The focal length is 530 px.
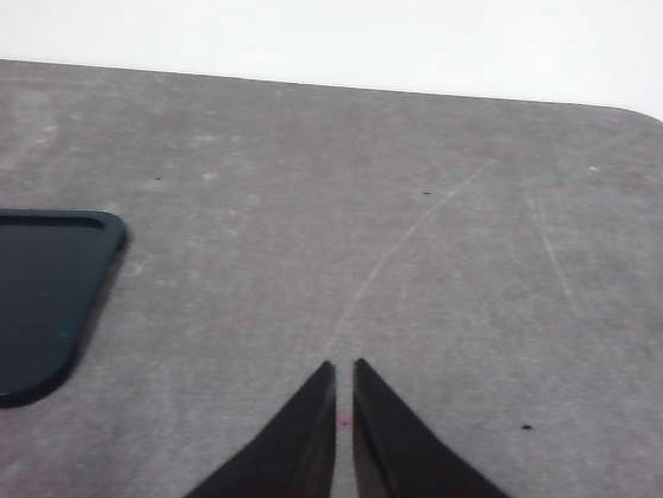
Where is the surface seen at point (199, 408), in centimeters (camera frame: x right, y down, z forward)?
(-6.3, 7.6, 25.5)

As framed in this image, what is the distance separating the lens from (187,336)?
29.4 centimetres

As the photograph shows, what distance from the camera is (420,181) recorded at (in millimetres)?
487

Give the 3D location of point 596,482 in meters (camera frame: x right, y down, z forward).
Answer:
(0.121, 0.106, 0.242)

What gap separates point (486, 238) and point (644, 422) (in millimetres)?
176

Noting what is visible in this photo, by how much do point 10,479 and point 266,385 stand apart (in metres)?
0.113

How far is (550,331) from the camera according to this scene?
328 millimetres

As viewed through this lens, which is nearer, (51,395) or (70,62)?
(51,395)

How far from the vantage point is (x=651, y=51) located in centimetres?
71.3

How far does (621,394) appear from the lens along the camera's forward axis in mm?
289

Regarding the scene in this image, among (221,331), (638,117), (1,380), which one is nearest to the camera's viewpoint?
(1,380)

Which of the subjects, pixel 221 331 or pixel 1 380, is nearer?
pixel 1 380

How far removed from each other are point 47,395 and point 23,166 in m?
0.254

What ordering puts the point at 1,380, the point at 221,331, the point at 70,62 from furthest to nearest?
the point at 70,62 → the point at 221,331 → the point at 1,380

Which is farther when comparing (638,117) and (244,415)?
(638,117)

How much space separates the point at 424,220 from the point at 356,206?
0.187ft

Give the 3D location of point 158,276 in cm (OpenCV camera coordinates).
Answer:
(-10.8, 1.7, 33.6)

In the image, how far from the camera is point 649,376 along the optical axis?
0.303 meters

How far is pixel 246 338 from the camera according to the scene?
297mm

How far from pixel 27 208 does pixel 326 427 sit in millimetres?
364

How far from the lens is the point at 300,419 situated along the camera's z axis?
0.093 m

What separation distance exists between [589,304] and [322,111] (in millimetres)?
376

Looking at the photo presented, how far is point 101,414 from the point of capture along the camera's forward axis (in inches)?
9.74
